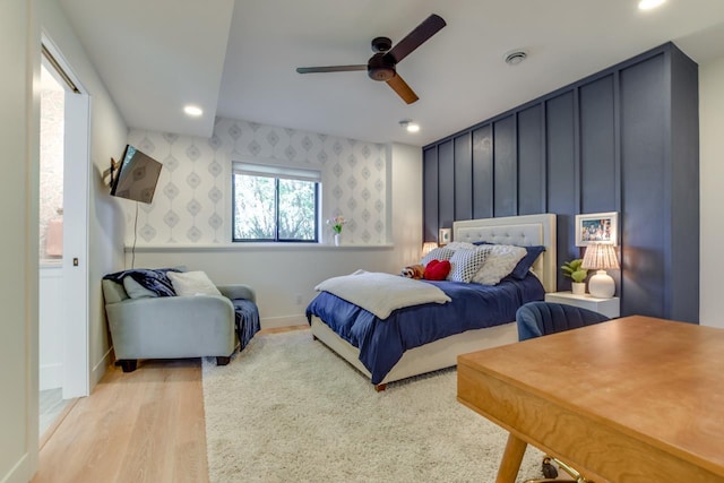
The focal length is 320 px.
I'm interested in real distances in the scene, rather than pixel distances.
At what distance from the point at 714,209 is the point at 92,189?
4774 mm

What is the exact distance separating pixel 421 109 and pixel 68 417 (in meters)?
3.98

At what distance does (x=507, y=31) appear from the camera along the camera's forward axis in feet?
7.66

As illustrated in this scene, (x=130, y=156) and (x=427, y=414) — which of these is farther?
(x=130, y=156)

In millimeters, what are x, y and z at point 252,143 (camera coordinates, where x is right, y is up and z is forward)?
(-1390, 1254, 4090)

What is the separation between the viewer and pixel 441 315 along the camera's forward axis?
8.05ft

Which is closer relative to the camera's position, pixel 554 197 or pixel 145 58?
pixel 145 58

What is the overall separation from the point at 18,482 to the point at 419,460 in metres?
1.73

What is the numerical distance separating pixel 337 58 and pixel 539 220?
2.53 metres

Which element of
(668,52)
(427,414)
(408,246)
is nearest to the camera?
(427,414)

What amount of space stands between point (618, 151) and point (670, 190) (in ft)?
1.76

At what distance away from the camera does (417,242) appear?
512 centimetres

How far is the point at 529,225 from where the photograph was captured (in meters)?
3.45

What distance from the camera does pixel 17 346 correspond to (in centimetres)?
135

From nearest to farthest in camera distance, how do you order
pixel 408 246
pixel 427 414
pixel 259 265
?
1. pixel 427 414
2. pixel 259 265
3. pixel 408 246

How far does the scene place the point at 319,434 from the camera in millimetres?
1774

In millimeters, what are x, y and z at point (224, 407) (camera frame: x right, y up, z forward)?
(-884, -1069, 2064)

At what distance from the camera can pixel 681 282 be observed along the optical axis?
2.53 meters

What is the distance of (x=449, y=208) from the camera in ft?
15.2

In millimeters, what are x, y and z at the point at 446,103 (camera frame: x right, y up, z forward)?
(931, 1525, 3547)

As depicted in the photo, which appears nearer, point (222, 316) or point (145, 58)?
point (145, 58)

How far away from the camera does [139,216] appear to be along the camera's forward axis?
139 inches

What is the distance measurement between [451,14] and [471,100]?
1.42m
